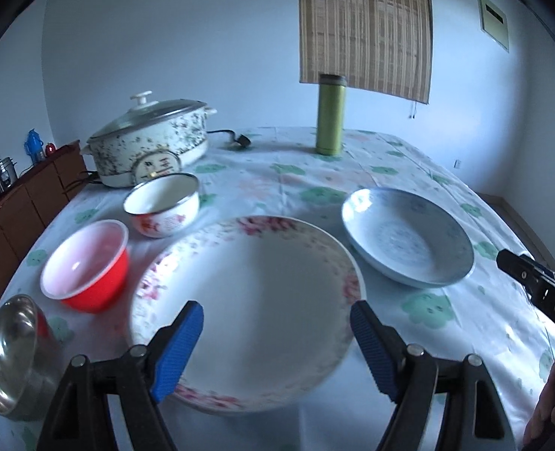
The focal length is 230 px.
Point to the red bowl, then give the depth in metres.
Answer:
(84, 263), 0.197 metres

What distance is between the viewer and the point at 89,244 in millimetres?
202

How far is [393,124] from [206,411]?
2.152 meters

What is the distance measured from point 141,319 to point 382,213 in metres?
0.301

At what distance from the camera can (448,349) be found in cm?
13.9

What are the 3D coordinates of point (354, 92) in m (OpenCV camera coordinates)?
(0.610, -1.083, 1.554)

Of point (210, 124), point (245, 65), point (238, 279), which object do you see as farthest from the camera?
point (210, 124)

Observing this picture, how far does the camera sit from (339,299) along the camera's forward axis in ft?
0.527

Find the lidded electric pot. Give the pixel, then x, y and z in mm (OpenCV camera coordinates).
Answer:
(151,142), at (-222, -151, 344)

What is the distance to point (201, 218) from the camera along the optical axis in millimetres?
293

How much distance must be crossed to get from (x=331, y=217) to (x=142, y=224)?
0.769 ft

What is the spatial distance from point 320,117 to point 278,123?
139.2 centimetres

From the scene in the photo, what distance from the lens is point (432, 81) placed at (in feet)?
4.586

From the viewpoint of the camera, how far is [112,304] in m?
0.177

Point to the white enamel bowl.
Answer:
(162,204)

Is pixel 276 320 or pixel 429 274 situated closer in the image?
pixel 276 320

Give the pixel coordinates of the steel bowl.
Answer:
[9, 356]

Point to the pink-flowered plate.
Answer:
(244,309)

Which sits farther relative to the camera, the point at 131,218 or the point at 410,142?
the point at 410,142

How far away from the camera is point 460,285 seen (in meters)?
0.195

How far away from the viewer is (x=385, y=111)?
162.8cm

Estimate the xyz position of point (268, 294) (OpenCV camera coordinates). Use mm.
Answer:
(-8, 60, 194)
